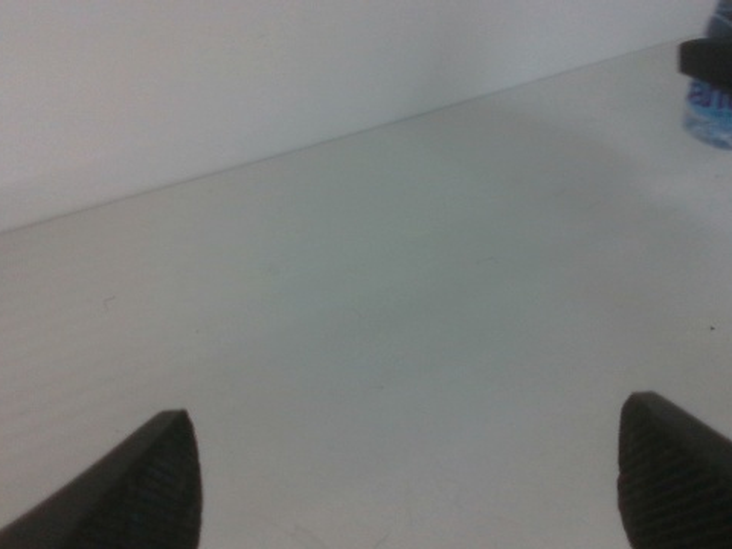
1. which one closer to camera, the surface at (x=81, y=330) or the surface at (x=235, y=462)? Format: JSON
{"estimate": "surface at (x=235, y=462)"}
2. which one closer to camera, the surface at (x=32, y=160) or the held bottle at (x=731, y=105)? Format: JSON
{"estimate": "held bottle at (x=731, y=105)"}
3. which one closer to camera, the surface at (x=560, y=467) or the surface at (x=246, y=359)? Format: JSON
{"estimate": "surface at (x=560, y=467)"}
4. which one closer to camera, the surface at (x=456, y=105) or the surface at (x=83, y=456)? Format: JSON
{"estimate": "surface at (x=83, y=456)"}
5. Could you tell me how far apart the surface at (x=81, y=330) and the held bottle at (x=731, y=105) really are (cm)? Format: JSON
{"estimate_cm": 47.6}
